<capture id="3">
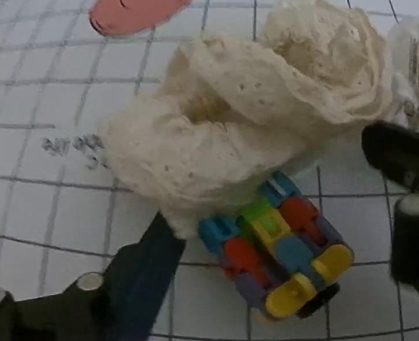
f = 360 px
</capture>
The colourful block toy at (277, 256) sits 0.10 m from the camera.
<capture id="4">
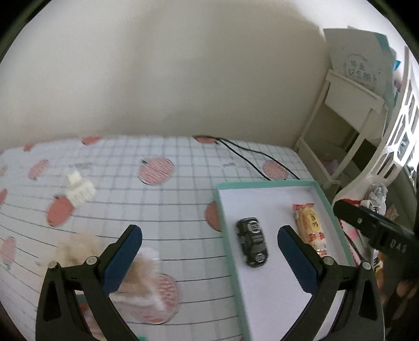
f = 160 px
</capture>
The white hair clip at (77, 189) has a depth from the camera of 0.19 m.
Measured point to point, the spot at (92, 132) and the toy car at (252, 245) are 0.50 m apart.
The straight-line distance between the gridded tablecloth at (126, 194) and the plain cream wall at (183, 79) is 0.29 m.
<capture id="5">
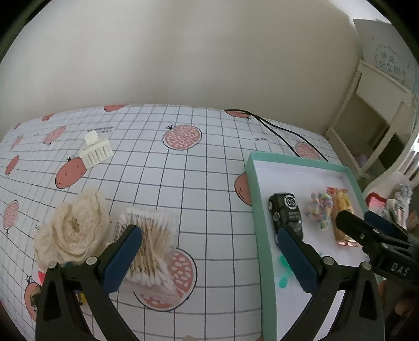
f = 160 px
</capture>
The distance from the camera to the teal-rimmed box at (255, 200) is 0.19 m.
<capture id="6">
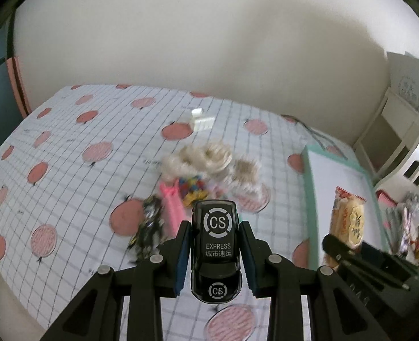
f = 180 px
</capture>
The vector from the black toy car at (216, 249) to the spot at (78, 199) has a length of 0.27 m.
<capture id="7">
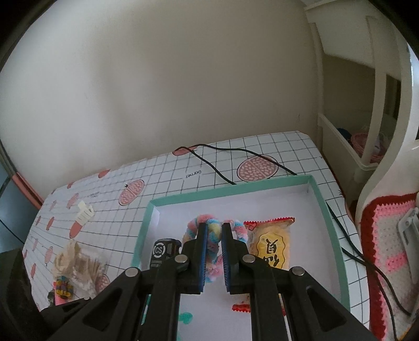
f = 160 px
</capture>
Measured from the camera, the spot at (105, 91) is 0.32 m away.
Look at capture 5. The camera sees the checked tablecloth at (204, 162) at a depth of 0.23 m.
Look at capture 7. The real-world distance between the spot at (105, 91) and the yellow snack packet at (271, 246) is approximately 0.50 m.
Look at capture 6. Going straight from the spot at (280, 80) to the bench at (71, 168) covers 0.62 m.
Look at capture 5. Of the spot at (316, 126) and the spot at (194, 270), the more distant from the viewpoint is the spot at (316, 126).
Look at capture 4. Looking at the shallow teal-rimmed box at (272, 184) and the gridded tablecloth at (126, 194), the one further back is the shallow teal-rimmed box.
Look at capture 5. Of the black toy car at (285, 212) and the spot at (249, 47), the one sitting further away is the spot at (249, 47).
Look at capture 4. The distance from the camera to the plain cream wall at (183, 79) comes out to 0.33 m.
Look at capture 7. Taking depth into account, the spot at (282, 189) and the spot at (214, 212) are 0.10 m apart.
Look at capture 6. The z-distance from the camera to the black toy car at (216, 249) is 0.09 m.
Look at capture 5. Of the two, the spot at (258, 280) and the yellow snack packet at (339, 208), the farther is the yellow snack packet at (339, 208).
